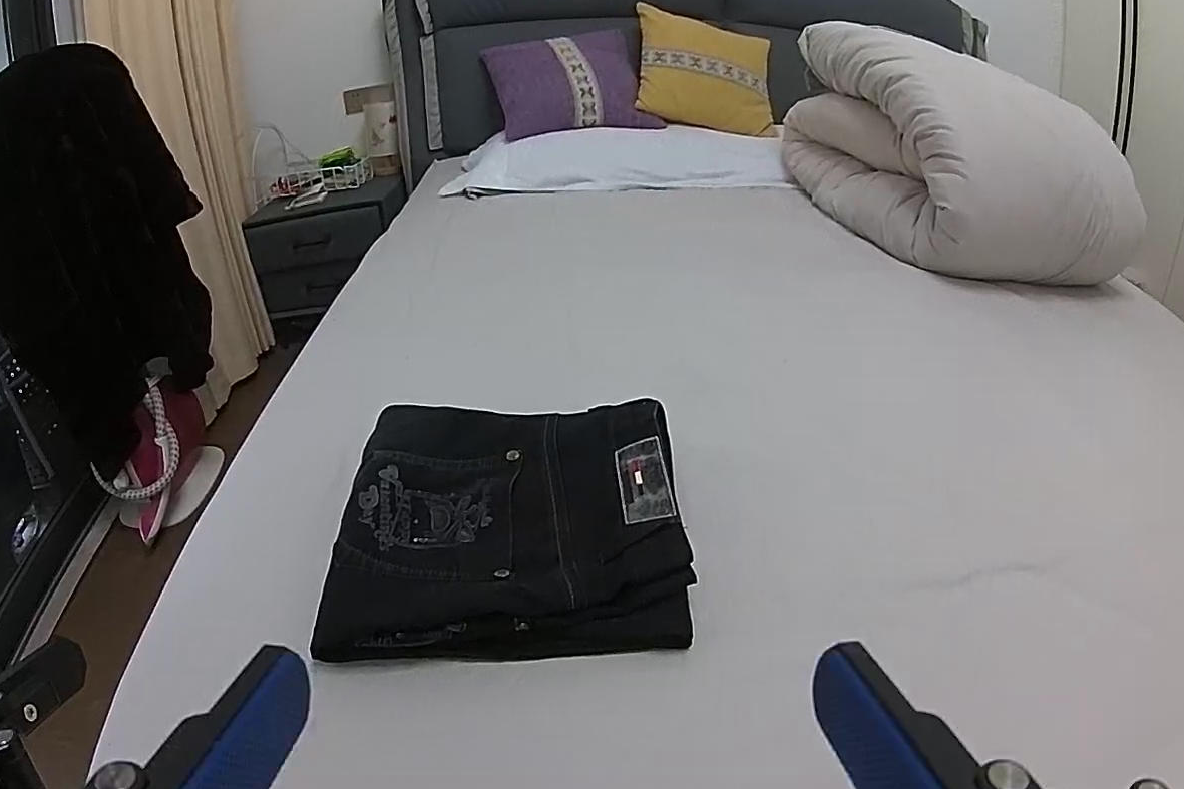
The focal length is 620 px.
Getting the black pants at (508, 535) to the dark coat means moving it which way on screen, right or left?
left
Can you tell whether the dark coat is farther from the camera or closer to it than the black pants at (508, 535)?
farther
Hey, in this wrist-cam shot, is the dark coat down or up from the black pants at (508, 535)?
up
Estimate the width of the black pants at (508, 535): is it above 12 cm?
yes
